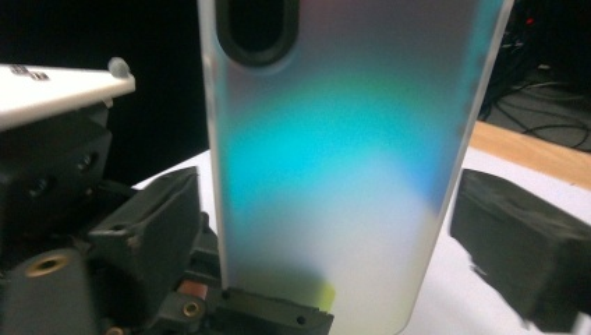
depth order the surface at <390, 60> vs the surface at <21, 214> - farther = the surface at <21, 214>
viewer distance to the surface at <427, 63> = 67 millimetres
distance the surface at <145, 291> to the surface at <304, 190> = 43 millimetres
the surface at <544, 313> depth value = 68 millimetres
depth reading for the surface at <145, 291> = 61 millimetres
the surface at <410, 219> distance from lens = 84 millimetres
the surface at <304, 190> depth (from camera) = 80 millimetres
